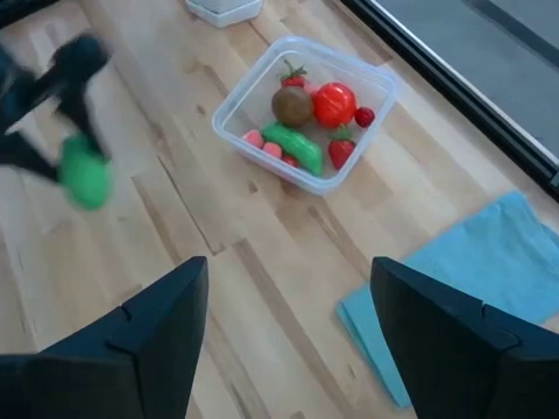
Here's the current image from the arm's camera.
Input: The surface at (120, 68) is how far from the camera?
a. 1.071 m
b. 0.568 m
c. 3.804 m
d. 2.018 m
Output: b
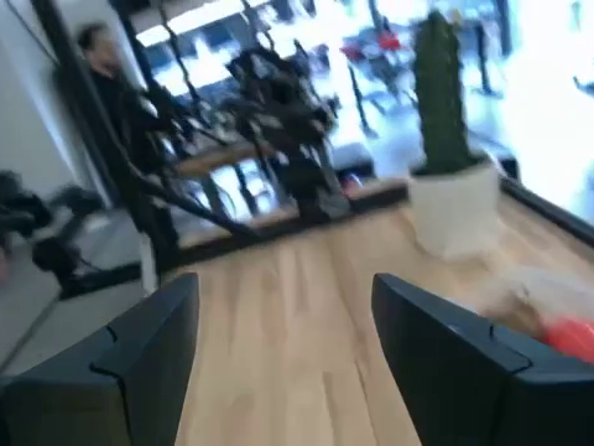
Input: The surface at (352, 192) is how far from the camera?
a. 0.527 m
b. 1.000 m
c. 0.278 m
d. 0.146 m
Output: b
